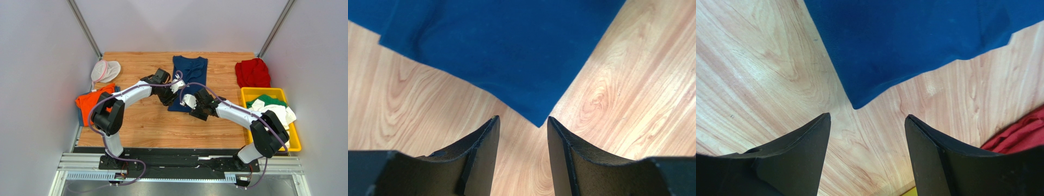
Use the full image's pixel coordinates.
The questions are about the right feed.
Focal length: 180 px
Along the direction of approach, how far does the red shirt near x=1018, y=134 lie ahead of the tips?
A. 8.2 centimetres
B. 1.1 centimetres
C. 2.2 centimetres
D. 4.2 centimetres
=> A
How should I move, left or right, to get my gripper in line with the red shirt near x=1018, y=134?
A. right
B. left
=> A
